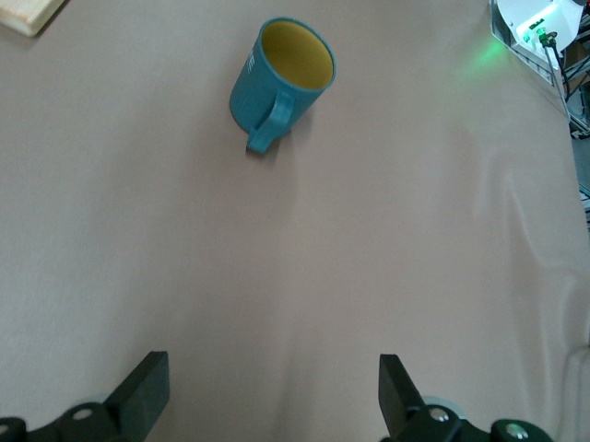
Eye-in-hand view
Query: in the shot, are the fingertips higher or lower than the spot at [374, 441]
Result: higher
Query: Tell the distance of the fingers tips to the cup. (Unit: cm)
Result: 30.1 centimetres
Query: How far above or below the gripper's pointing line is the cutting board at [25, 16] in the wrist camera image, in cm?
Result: up 22.4 centimetres
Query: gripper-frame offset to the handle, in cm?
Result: left 1.2 centimetres, then up 13.7 centimetres, then forward 17.3 centimetres
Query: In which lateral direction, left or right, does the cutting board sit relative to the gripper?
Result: left
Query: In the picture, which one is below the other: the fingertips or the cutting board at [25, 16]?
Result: the fingertips
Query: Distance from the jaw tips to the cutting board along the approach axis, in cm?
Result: 15.3 centimetres
